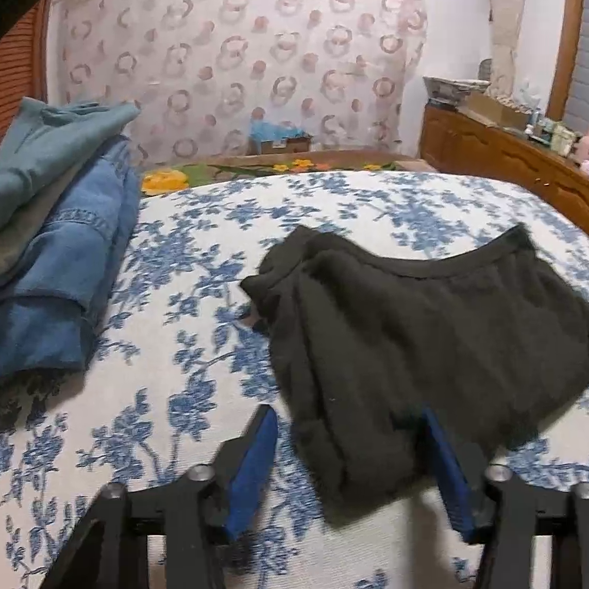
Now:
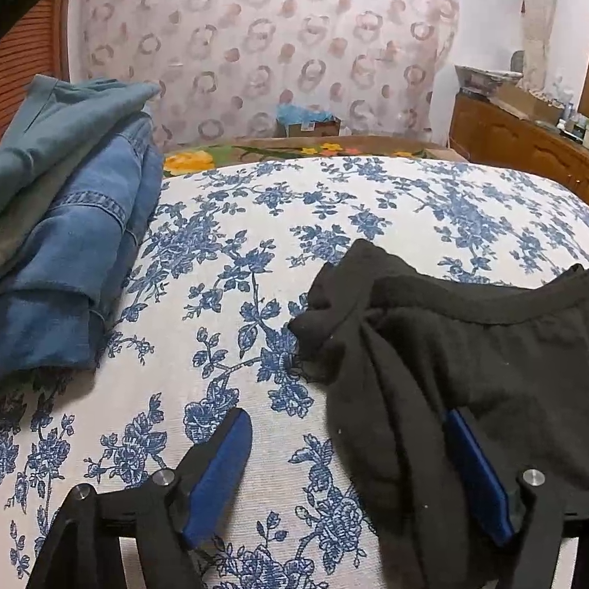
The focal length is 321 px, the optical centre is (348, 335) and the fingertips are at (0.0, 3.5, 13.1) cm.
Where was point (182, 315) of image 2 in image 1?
[163, 320]
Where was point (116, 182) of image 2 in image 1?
[102, 201]
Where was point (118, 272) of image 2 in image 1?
[106, 284]
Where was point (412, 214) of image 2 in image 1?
[371, 222]
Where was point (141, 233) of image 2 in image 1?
[123, 249]
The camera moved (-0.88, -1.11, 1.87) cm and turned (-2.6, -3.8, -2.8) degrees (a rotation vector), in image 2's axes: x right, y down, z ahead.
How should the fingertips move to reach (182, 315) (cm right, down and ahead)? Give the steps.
Match in image 1: (163, 320)
Lens distortion: noticeable, but triangulation still works here
With the camera's turn undone = (163, 320) rotated by (2.6, 3.8, 2.8) degrees = (191, 298)
Parallax in y = 298 - 315 = -17 px
Pixels from centre = 298 - 335 = -37 px
Depth = (focal length × move down - pixels from centre × move ahead) / parallax = (321 × (-1.11) - (-37) × 1.87) / (-17) = (-356.31 - (-69.19)) / (-17) = -287.12 / (-17) = 16.9 cm
Right of the camera ≈ -9.7 cm
Down from the camera ≈ -1.2 cm
From the fingertips = (right, down, depth) - fingertips = (-9.7, -1.2, 16.9) - (0.0, 3.5, 13.1) = (-9.7, -4.7, 3.8) cm
Would closing now pinch that exact spot? no
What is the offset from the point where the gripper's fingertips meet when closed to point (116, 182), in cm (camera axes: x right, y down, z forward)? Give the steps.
Match in image 1: (102, 201)
Lens distortion: too large to triangulate
Depth by eye ≈ 13.6 cm
Right of the camera ≈ -13.8 cm
Down from the camera ≈ -9.1 cm
From the fingertips = (right, down, depth) - fingertips = (-13.8, -9.1, 13.6) - (0.0, 3.5, 13.1) = (-13.8, -12.6, 0.5) cm
Would closing now pinch that exact spot? no
